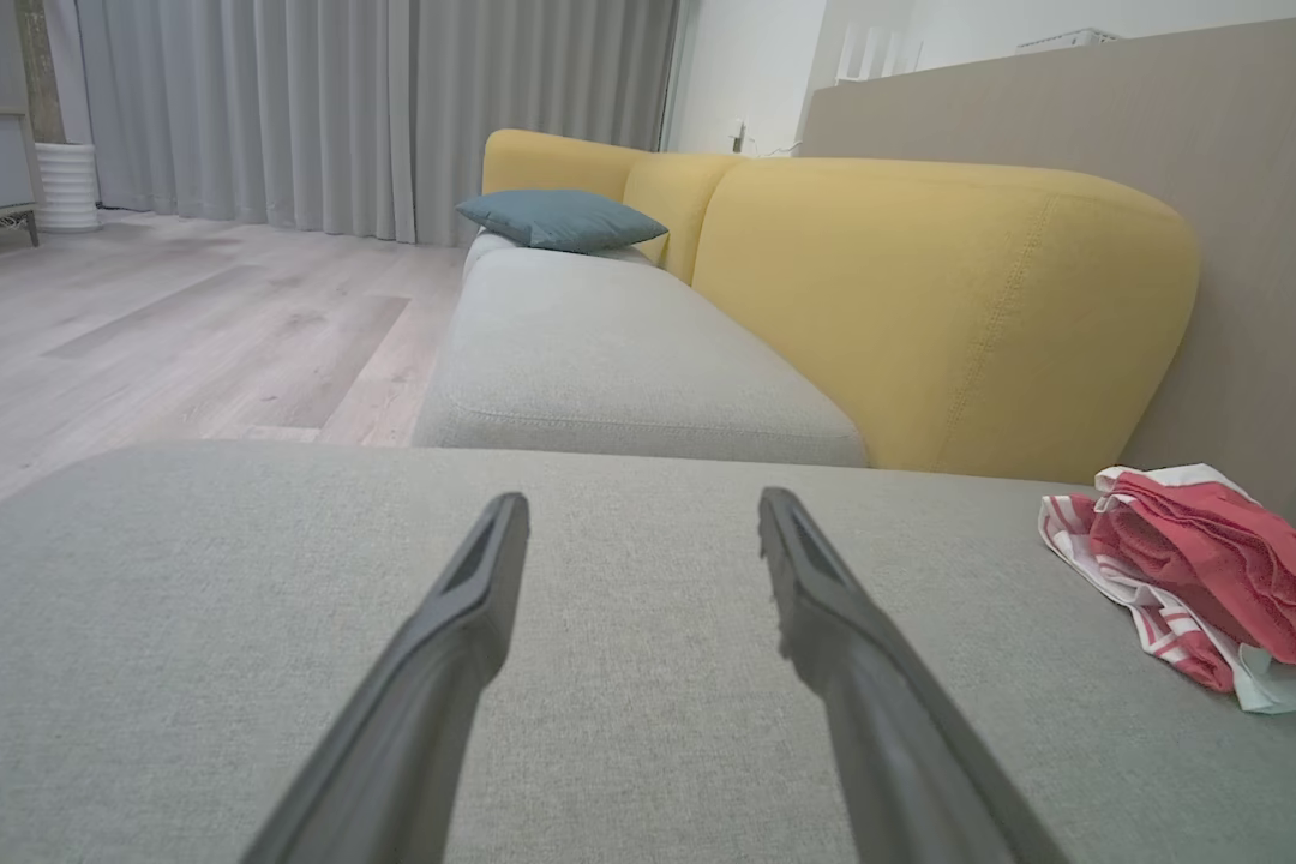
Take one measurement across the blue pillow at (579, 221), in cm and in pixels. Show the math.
Real size ≈ 66.2 cm
Edges: (456, 207), (666, 232)
Size in the image = sqrt((666 - 456)^2 + (232 - 207)^2) = 211 px
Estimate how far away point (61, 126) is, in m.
2.442
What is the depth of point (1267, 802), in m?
0.264
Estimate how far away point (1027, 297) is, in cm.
64.0
